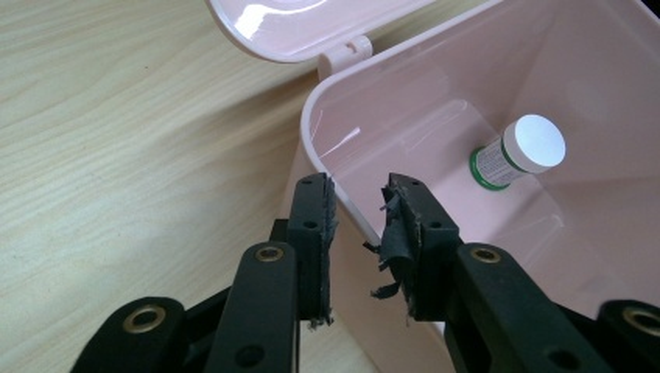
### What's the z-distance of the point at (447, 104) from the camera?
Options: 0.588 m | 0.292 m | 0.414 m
0.292 m

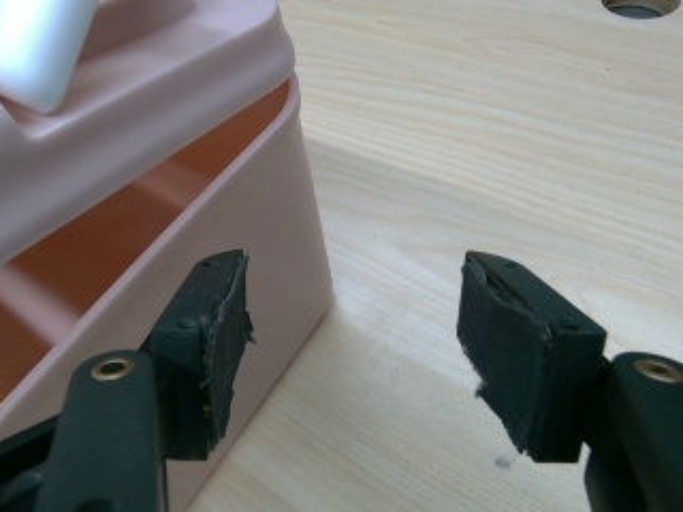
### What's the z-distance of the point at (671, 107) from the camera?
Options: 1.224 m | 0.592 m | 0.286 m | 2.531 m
0.286 m

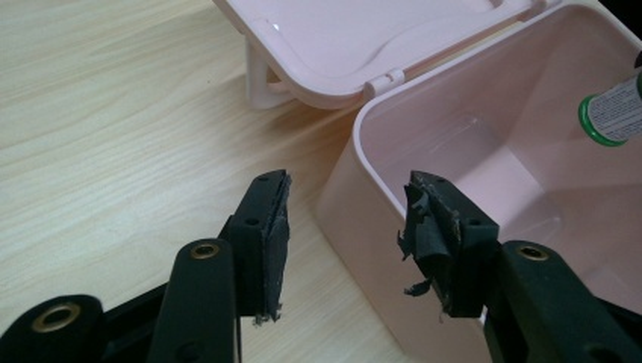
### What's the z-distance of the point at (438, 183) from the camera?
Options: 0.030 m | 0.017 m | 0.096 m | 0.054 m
0.096 m

